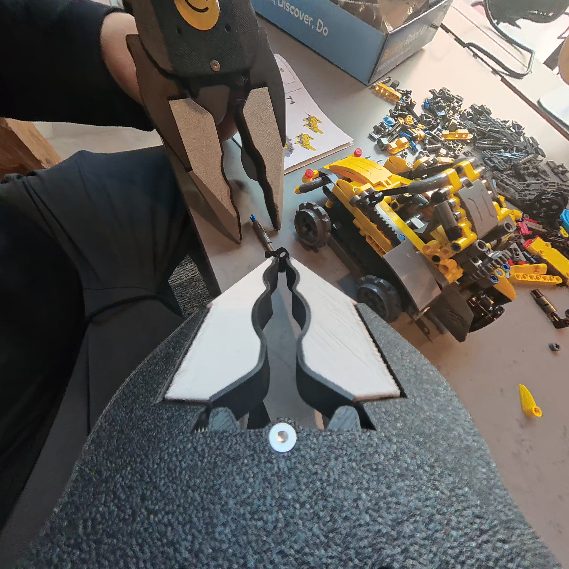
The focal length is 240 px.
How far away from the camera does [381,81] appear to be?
351 millimetres

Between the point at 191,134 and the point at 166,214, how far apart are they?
0.235 m

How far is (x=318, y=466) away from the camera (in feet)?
0.155

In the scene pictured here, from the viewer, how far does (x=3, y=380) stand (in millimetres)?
172

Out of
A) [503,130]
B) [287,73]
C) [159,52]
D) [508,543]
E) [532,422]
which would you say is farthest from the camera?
[503,130]

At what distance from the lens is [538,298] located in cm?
23.2

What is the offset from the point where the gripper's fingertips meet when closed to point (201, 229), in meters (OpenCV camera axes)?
(-0.072, -0.034, 0.056)

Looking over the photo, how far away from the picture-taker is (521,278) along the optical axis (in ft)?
0.768

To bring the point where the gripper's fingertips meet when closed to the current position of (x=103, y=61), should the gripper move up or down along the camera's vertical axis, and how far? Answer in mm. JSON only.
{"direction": "up", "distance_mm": 172}

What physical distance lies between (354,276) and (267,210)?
10.3cm

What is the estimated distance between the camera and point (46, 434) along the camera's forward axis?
0.659 ft

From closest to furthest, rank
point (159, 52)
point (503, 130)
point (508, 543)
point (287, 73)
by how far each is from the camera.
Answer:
1. point (508, 543)
2. point (159, 52)
3. point (287, 73)
4. point (503, 130)

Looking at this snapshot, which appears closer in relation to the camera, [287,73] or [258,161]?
[258,161]

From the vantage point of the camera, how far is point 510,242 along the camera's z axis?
0.796 ft

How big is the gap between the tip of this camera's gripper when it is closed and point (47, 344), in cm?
21.9

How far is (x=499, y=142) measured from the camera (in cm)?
31.8

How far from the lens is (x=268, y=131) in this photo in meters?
0.180

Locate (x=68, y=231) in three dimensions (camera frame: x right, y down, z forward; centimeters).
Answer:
(-25.9, -6.3, 28.5)

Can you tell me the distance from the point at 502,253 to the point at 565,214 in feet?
0.804

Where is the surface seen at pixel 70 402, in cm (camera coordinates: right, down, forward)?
(-19.1, 10.5, 21.3)

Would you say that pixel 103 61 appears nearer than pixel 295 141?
Yes

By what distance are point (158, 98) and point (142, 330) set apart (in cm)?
21.8

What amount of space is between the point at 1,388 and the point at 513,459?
372 mm

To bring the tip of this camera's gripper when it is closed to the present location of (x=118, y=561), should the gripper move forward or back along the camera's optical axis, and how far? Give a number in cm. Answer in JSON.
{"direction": "back", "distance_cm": 11.6}

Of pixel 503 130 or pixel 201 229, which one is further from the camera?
pixel 503 130

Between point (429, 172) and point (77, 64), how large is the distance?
0.303m

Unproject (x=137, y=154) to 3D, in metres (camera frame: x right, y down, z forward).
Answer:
(-0.231, -0.204, 0.375)
